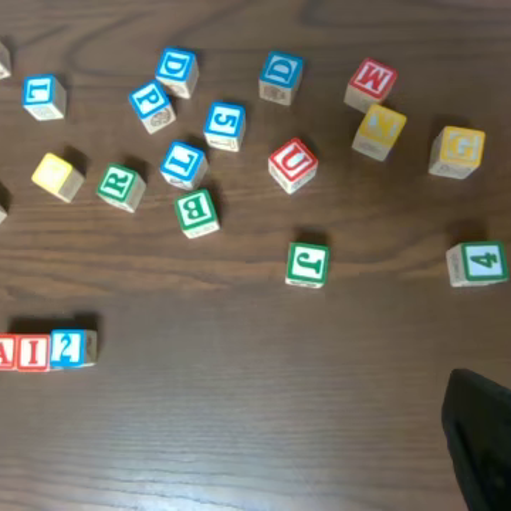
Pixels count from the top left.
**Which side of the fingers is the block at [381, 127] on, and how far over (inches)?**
The lateral offset of the block at [381, 127] from the gripper fingertips is 5.9 in right.

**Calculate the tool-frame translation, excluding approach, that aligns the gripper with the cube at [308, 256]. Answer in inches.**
Aligning the claw with the cube at [308, 256] in the gripper frame takes 3.5 in right and 3.3 in down.

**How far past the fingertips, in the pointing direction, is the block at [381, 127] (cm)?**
Along where the gripper points, the separation between its tips and the block at [381, 127] is 31.4 cm.

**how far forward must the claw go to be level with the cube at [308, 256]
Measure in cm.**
The remaining forward travel before the fingers are even with the cube at [308, 256] is 26.1 cm.

